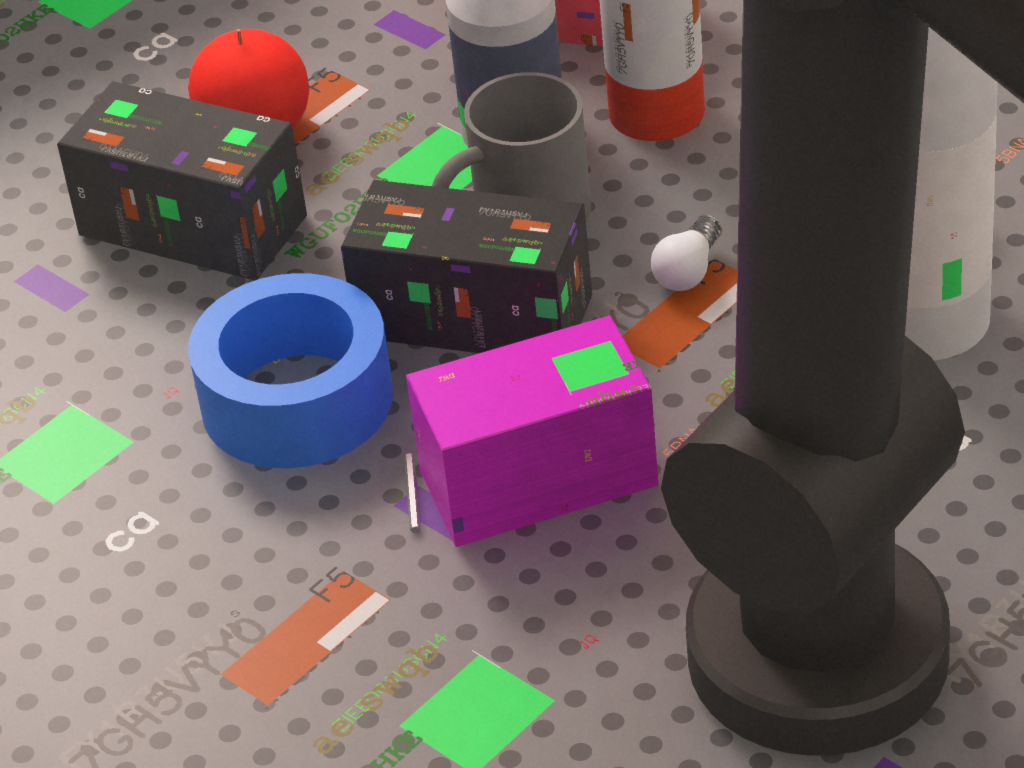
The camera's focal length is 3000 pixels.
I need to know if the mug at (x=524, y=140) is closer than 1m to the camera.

No

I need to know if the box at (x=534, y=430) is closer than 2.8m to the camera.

Yes

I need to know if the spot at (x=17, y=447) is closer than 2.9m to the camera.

Yes

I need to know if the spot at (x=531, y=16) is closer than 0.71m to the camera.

No

